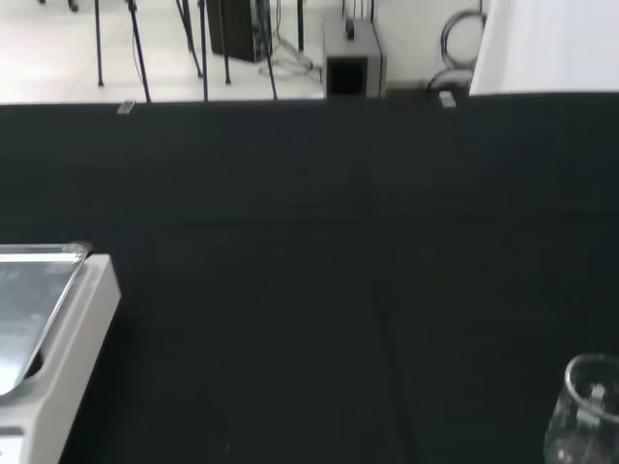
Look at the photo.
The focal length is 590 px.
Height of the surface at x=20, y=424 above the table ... 54 mm
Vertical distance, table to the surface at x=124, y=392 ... 0 mm
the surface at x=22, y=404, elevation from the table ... 58 mm
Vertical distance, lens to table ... 372 mm
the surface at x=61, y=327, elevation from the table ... 63 mm
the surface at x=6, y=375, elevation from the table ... 73 mm
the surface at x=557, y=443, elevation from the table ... 27 mm
